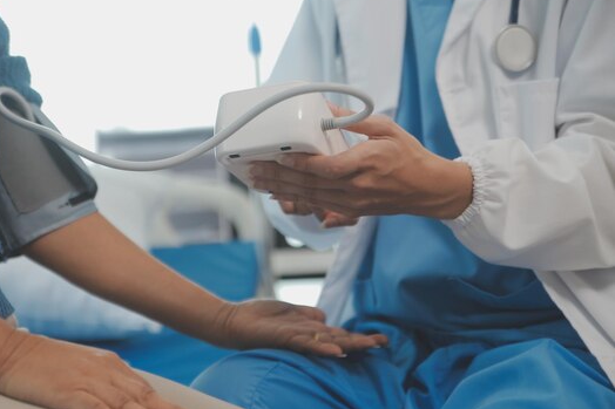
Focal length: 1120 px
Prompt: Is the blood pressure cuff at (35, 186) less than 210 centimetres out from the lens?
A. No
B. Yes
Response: B.

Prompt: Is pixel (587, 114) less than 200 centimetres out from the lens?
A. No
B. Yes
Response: B.

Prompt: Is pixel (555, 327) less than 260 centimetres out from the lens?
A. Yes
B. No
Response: A.

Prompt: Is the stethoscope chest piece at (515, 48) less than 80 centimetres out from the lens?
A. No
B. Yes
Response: A.

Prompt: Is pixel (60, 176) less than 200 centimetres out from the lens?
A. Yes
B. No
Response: A.

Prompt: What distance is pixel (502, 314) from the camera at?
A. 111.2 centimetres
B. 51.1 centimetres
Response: A.

